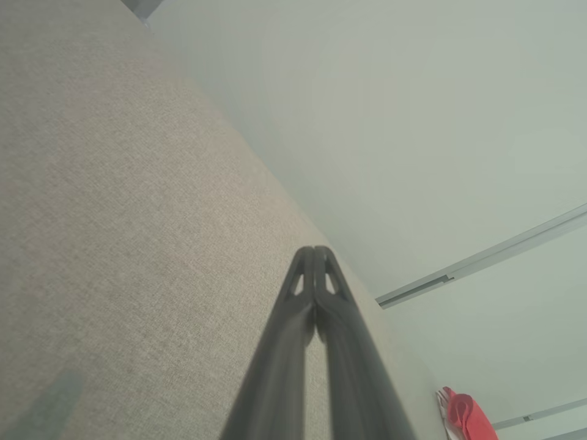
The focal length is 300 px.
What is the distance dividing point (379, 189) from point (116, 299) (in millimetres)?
726

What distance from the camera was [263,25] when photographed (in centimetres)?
66.8

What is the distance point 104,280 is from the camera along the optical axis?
17.5cm

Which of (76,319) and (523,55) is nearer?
(76,319)

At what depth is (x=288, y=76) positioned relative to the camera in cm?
71.0

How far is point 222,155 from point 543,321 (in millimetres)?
1183

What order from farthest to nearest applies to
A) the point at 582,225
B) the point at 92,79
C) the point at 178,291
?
1. the point at 582,225
2. the point at 92,79
3. the point at 178,291

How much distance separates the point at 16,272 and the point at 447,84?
2.550 feet

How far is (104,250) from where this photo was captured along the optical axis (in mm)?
183

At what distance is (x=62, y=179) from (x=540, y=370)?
153.5 cm

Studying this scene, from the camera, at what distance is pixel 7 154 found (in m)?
0.169

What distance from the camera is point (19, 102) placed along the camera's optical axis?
190mm

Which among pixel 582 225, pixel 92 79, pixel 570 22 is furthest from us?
pixel 582 225

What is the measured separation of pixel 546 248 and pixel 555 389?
763mm

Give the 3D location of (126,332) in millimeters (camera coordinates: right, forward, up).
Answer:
(-93, 171, -63)

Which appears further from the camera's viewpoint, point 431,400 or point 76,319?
point 431,400

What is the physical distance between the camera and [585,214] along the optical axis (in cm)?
73.3

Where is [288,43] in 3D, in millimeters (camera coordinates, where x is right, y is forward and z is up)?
(-10, 676, 392)

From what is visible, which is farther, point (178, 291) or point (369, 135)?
point (369, 135)

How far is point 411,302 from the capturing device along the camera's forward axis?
38.65 inches

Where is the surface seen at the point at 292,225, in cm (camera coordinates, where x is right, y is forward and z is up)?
(0.0, 42.4, -0.9)

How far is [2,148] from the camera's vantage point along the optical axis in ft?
0.552

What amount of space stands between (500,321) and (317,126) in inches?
35.86
